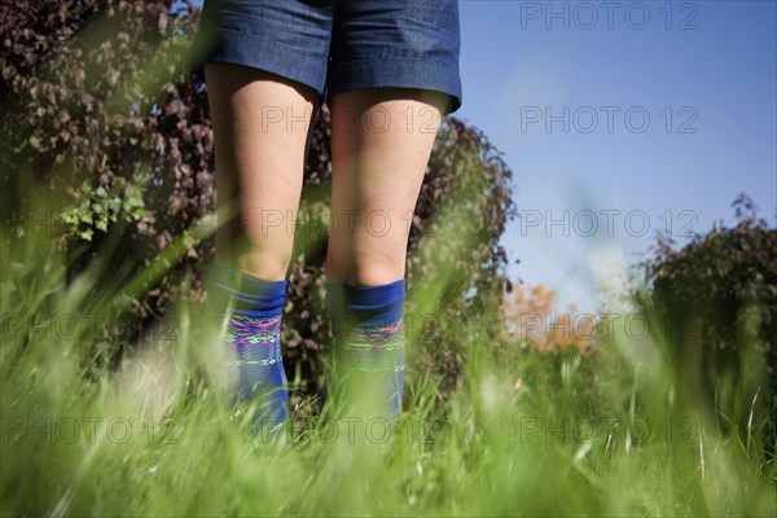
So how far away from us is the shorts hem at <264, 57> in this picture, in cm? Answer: It's about 165.7 cm away.
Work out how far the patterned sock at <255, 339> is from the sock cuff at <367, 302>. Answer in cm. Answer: Best guess: 17.2 cm.
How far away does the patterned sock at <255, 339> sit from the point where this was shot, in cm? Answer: 170.8 cm or so.
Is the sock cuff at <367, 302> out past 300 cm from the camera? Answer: no
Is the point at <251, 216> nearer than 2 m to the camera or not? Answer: yes
